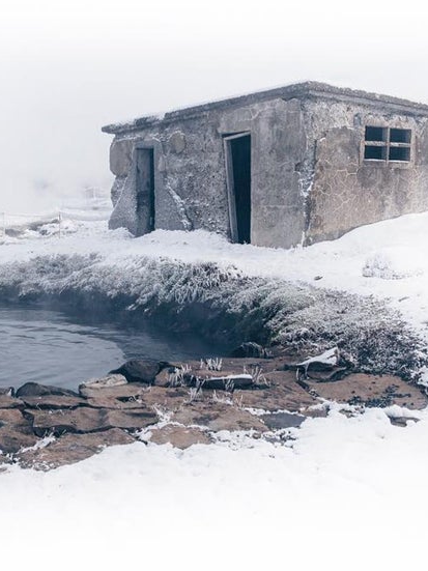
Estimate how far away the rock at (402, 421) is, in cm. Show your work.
Endpoints: (389, 420), (420, 420)
Physical size ≈ 26.4 cm
Size in pixels = 420 − 389 = 31 px
Focal length ≈ 580 px
Distance = focal length × physical size / size in pixels = 580 × 26.4 / 31 = 493.9 cm
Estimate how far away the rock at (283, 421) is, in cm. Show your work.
Endpoints: (263, 422), (305, 418)
Physical size ≈ 36.8 cm
Size in pixels = √((305 − 263)² + (422 − 418)²) = 42 px
Distance = focal length × physical size / size in pixels = 580 × 36.8 / 42 = 508.2 cm
